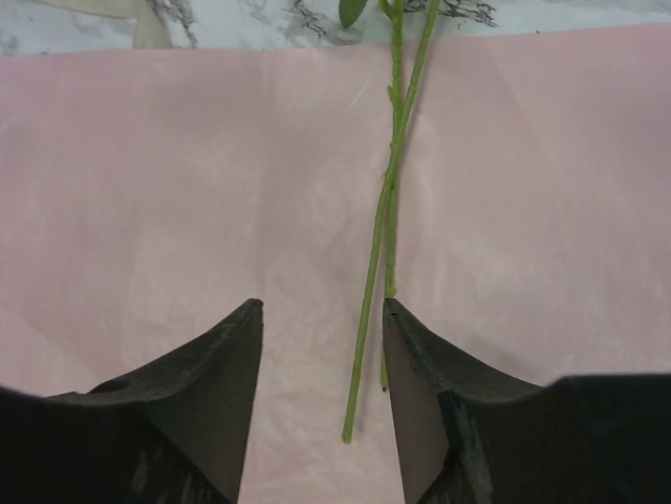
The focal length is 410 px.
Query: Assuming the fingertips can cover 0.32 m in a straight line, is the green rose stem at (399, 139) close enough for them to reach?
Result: Yes
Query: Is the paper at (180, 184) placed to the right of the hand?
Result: No
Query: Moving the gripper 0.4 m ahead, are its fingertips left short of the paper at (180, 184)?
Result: No
